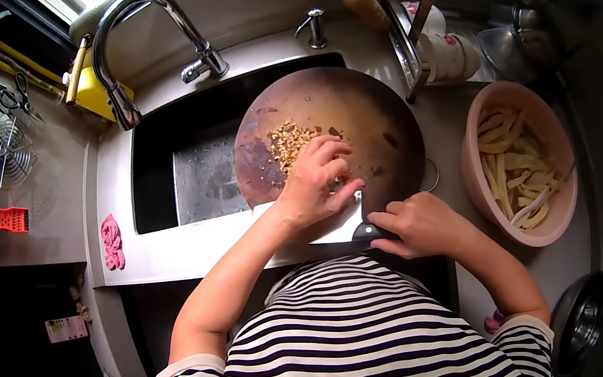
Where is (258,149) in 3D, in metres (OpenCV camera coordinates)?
(-0.084, -0.077, 0.484)

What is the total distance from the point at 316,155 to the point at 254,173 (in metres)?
0.194

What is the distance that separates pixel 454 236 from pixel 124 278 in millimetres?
748

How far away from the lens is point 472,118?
348mm

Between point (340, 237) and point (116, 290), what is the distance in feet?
2.394

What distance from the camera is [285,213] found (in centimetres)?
31.8

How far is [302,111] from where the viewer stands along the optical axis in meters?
0.485

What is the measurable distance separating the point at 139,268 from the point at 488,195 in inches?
30.48

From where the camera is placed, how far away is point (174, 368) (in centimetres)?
19.0

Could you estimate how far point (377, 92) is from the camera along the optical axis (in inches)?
18.49

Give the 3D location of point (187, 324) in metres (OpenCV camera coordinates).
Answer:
(-0.147, 0.166, 0.256)

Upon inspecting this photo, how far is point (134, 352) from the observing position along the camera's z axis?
0.543 m

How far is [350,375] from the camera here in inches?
6.38

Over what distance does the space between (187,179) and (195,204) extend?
9.7cm

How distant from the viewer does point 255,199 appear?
18.49 inches

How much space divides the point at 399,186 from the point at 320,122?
0.628ft

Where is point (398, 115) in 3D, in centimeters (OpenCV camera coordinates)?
(19.2, -14.9, 45.8)

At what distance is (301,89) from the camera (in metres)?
0.496
